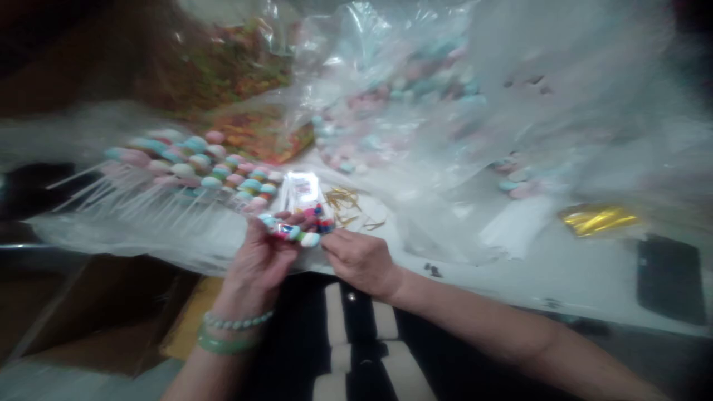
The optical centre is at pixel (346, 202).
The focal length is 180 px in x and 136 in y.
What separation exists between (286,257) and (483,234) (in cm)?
33.8

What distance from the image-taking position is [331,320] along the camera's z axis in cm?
21.9

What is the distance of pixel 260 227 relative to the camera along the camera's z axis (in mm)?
233

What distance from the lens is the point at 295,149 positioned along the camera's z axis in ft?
1.213

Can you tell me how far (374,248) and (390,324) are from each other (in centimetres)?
11.7

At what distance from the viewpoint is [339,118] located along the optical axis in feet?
1.111

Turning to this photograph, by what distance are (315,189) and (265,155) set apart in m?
0.138

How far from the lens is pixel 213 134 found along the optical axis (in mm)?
336

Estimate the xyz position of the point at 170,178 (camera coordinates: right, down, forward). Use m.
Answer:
(-0.278, -0.051, 0.280)

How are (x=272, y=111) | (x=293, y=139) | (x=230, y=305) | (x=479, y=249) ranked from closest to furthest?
(x=230, y=305) → (x=479, y=249) → (x=293, y=139) → (x=272, y=111)

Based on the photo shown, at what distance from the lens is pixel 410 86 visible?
319mm

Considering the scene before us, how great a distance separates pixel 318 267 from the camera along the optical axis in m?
0.304

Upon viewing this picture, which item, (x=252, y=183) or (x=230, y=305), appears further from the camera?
(x=252, y=183)

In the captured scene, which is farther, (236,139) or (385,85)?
(236,139)

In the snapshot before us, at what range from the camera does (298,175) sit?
0.359m

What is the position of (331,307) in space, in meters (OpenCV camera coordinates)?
(-0.020, 0.186, 0.238)

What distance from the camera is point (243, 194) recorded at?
319 mm

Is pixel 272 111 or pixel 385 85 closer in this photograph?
pixel 385 85

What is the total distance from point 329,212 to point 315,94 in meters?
0.298

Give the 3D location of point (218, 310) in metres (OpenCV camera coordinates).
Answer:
(-0.143, 0.159, 0.198)

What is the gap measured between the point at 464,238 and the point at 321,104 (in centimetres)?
42.1

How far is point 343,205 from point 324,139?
0.175 meters

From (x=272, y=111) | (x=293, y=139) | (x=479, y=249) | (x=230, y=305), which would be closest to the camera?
(x=230, y=305)
